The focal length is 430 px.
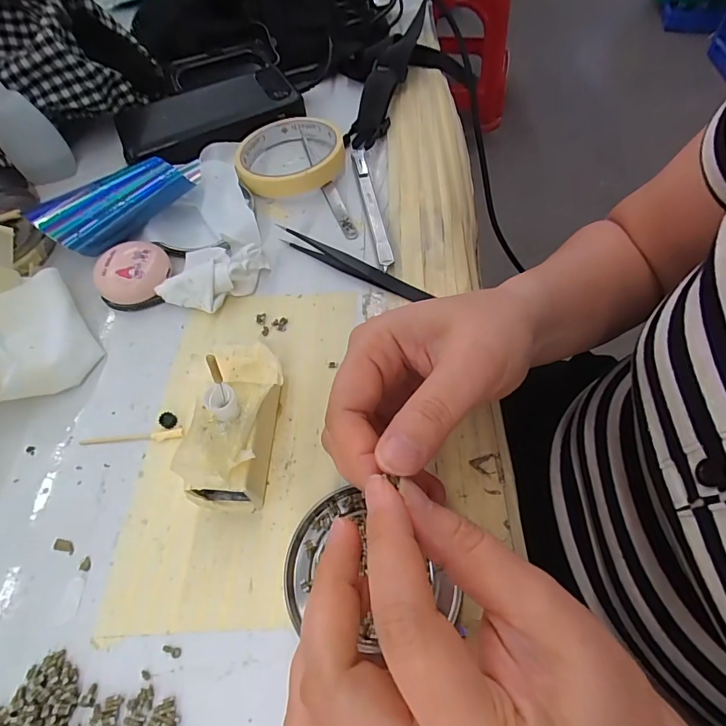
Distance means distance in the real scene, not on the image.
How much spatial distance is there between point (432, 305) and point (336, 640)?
0.131 metres

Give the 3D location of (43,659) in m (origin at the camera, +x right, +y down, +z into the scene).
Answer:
(-0.143, 0.133, 0.194)

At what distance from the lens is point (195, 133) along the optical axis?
1.173 feet

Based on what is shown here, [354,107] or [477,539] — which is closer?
[477,539]

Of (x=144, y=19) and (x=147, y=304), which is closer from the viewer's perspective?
(x=147, y=304)

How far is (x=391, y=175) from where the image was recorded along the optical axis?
0.342 m

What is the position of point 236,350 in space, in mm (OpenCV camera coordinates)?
(-68, -7, 235)

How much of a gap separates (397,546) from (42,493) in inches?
8.40

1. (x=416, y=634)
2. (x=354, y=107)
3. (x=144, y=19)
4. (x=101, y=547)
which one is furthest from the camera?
(x=144, y=19)

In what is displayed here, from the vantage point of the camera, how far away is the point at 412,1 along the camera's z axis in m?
0.483

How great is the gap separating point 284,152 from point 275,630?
1.178 feet

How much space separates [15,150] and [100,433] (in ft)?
0.882

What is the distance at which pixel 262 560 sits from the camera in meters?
0.211

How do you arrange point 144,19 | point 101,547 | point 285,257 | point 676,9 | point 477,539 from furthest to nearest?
1. point 676,9
2. point 144,19
3. point 285,257
4. point 101,547
5. point 477,539

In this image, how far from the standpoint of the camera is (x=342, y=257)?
0.972 ft

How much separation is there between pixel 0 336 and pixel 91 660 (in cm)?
18.5

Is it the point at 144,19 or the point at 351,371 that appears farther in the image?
the point at 144,19

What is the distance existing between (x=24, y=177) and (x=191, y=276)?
0.222 meters

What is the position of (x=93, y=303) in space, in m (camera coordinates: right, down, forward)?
(-0.185, -0.041, 0.296)

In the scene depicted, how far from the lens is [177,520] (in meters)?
0.222

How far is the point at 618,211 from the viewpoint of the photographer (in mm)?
337

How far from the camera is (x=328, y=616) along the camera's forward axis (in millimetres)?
127

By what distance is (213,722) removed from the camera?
18.1cm
